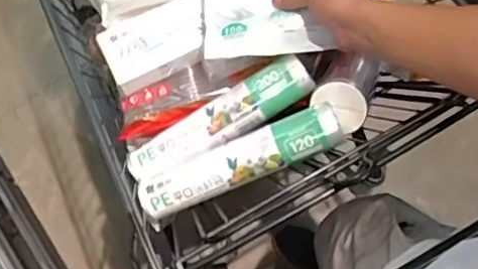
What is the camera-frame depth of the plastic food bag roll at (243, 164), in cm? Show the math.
Opposite edges: (140, 202), (343, 111)
Actual size across the view ≈ 26.8 cm
Size in the image = √((343 − 140)² + (202 − 111)²) = 222 px
Focal length ≈ 570 px
Depth = focal length × actual size / size in the image = 570 × 26.8 / 222 = 68.8 cm
